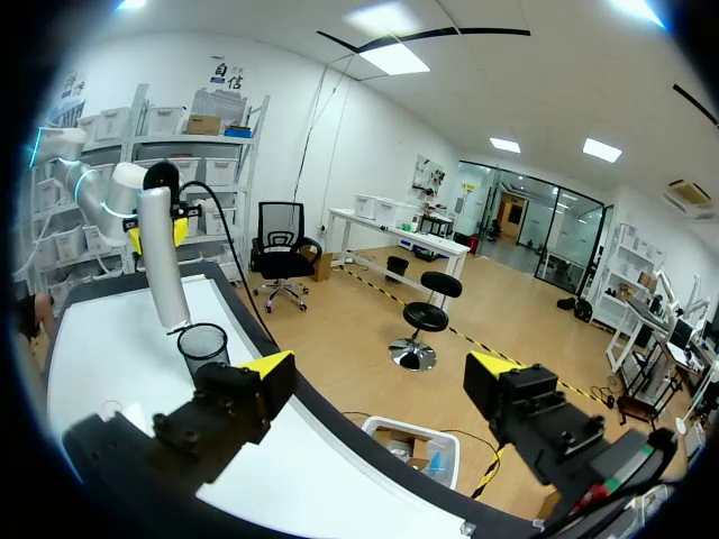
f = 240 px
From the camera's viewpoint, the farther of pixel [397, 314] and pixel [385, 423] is pixel [397, 314].
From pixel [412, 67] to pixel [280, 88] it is 1.45 m.
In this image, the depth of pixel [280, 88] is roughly 1.86 m.
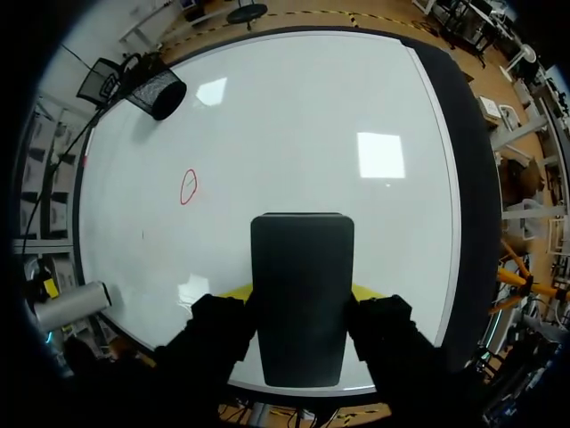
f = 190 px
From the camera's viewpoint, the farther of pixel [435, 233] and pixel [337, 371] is pixel [435, 233].
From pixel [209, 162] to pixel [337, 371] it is 0.25 m.
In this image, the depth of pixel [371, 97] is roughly 0.19 m.
